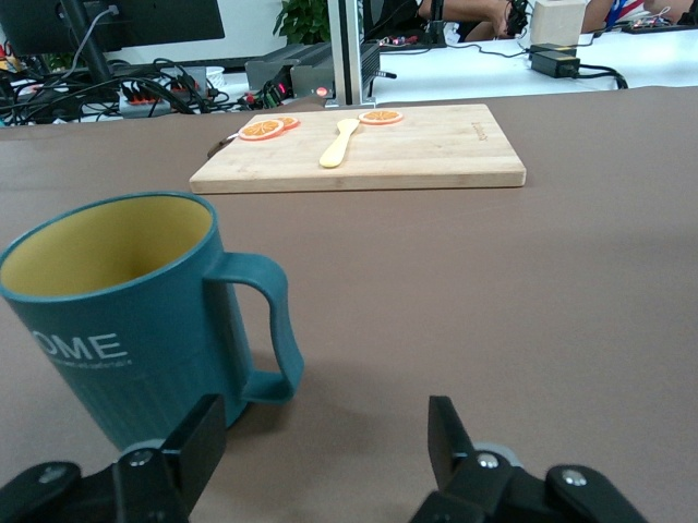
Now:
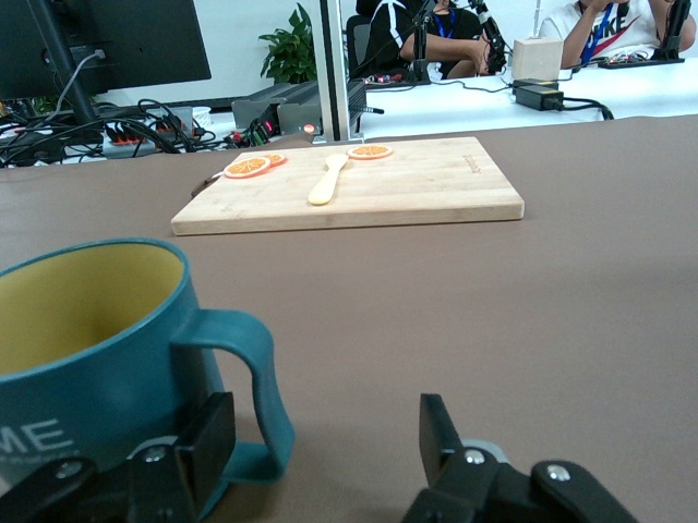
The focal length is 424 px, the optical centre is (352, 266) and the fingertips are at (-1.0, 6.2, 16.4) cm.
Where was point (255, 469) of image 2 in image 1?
[270, 391]
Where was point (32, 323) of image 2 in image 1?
[81, 260]
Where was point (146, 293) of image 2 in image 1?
[178, 239]
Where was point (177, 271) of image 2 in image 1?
[206, 221]
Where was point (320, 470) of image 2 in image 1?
[325, 396]
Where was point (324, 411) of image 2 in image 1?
[330, 350]
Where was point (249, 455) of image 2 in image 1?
[265, 380]
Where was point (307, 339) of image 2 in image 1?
[316, 290]
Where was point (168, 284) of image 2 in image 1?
[198, 232]
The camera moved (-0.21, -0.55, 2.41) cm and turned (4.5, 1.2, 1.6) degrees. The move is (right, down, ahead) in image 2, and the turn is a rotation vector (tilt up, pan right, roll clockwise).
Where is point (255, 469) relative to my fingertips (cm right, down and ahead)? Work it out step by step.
Same point in image 1: (270, 391)
Lens distortion: small
With the camera's turn undone = (270, 391) rotated by (-4.5, -1.2, -1.6) degrees = (262, 431)
Parallax in y = 431 − 469 = -38 px
Pixels from centre = 431 − 266 = 165 px
Depth = (focal length × move down − pixels from centre × move ahead) ÷ parallax = (424 × (-0.55) − 165 × 2.41) ÷ (-38) = (-233.2 − 397.65) ÷ (-38) = -630.85 ÷ (-38) = 16.6 cm
Right of the camera = (x − centre x) × depth ÷ focal length = (255 − 352) × 16.6 ÷ 424 = -3.8 cm
Down from the camera = (y − centre y) × depth ÷ focal length = (469 − 266) × 16.6 ÷ 424 = 7.9 cm
From the fingertips = (right, down, depth) − fingertips = (-3.8, 7.9, 16.6) − (-1.0, 6.2, 16.4) = (-2.8, 1.7, 0.2) cm
Between the fingers? maybe
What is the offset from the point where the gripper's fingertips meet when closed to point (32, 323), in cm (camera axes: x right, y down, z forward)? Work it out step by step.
Same point in image 1: (81, 260)
Lens distortion: small
With the camera's turn undone = (81, 260) rotated by (-4.5, -1.2, -1.6) degrees = (68, 301)
Parallax in x = 68 − 32 = 36 px
Pixels from centre = 68 − 352 = -284 px
Depth = (focal length × move right − pixels from centre × move ahead) ÷ parallax = (424 × (-0.21) − (-284) × 2.41) ÷ 36 = (-89.04 − (-684.44)) ÷ 36 = 595.4 ÷ 36 = 16.5 cm
Right of the camera = (x − centre x) × depth ÷ focal length = (32 − 352) × 16.5 ÷ 424 = -12.5 cm
Down from the camera = (y − centre y) × depth ÷ focal length = (323 − 266) × 16.5 ÷ 424 = 2.2 cm
From the fingertips = (right, down, depth) − fingertips = (-12.5, 2.2, 16.5) − (-1.0, 6.2, 16.4) = (-11.5, -4.0, 0.1) cm
Between the fingers? no
